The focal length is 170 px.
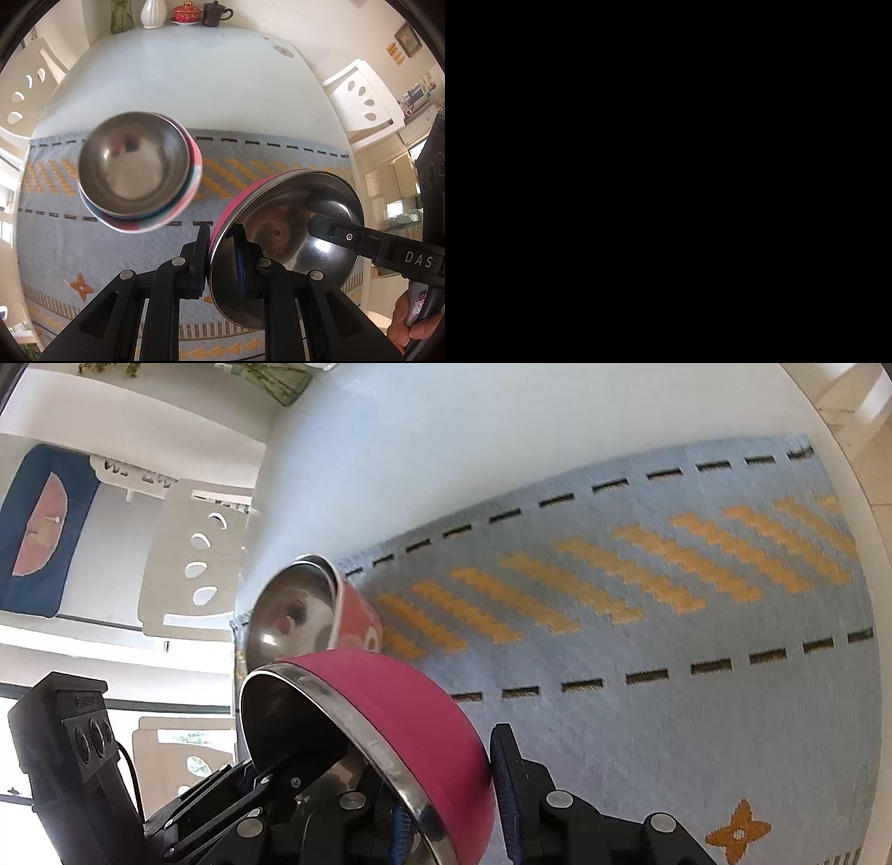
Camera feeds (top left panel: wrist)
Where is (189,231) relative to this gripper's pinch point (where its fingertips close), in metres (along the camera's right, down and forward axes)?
(-0.040, 0.024, 0.080)

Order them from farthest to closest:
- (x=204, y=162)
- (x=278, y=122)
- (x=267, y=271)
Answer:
(x=278, y=122)
(x=204, y=162)
(x=267, y=271)

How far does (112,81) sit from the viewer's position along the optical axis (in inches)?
10.27

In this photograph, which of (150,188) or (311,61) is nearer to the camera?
(150,188)

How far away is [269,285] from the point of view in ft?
0.203

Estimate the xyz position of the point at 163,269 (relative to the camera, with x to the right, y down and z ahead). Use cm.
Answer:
(-2.7, 4.0, 7.1)

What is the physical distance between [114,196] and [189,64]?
33.1 centimetres

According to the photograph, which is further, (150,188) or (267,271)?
(150,188)

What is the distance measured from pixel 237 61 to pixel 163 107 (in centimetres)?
25.2

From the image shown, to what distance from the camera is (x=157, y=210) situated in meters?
0.141

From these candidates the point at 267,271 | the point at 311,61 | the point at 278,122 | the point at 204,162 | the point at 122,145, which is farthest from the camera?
the point at 311,61

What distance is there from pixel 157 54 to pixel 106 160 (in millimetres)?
341

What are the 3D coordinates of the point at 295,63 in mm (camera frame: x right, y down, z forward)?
(255, -417, 436)

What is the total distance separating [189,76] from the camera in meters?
0.300

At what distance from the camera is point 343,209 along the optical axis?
114 millimetres

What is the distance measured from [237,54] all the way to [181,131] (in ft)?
1.224

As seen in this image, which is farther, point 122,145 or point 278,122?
point 278,122

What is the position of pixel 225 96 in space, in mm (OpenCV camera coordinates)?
(8, -172, 299)

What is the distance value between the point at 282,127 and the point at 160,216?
0.275 metres

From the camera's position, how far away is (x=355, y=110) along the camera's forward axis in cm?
48.4

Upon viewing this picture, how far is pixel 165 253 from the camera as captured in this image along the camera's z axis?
0.641 feet

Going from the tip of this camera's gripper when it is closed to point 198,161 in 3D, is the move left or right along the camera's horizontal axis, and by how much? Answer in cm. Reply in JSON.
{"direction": "left", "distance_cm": 2.1}

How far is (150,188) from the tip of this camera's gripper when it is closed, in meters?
0.097

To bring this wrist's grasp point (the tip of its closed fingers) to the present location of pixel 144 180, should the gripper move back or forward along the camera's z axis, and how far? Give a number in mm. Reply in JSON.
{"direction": "forward", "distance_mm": 51}

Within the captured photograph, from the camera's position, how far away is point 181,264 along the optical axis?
7.5 cm

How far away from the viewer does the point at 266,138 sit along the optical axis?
0.284 metres

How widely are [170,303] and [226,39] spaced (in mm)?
626
